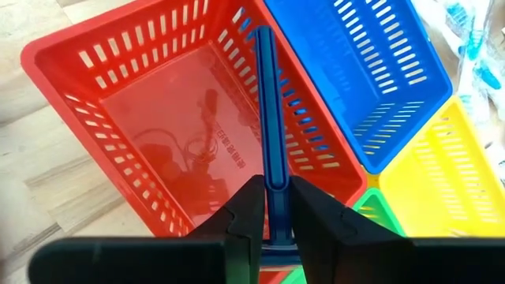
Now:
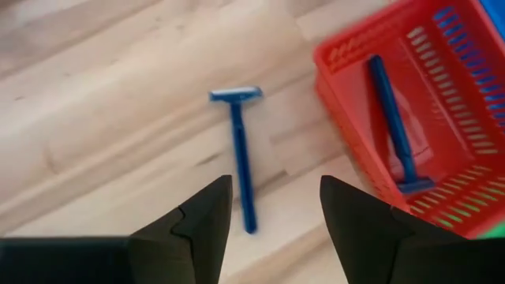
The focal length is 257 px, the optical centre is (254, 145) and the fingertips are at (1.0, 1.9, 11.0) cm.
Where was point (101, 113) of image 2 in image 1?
out of view
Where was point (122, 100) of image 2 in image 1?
out of view
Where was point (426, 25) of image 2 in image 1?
[229, 27]
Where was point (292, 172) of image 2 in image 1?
[67, 226]
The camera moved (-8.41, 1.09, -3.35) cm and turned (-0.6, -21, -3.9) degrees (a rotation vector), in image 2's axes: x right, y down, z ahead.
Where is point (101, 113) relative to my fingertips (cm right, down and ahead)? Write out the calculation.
In image 1: out of view, so can't triangulate
Estimated depth ≈ 19.8 cm
Right of the camera ≈ -12.0 cm
Down from the camera ≈ -2.5 cm
From the fingertips = (right, down, depth) − fingertips = (-12.0, -2.5, 19.8) − (1.0, 1.9, 11.0) = (-13.0, -4.4, 8.8) cm
Would closing now pinch that exact spot? no
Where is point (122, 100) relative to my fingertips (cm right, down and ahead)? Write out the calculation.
In image 1: out of view, so can't triangulate
Estimated depth ≈ 20.0 cm
Right of the camera = (x − centre x) × depth / focal length = (122 − 254) × 20.0 / 257 = -10.3 cm
Down from the camera = (y − centre y) × depth / focal length = (100 − 145) × 20.0 / 257 = -3.5 cm
From the fingertips = (right, down, depth) − fingertips = (-10.3, -3.5, 20.0) − (1.0, 1.9, 11.0) = (-11.3, -5.4, 9.0) cm
Would closing now pinch that exact spot? no
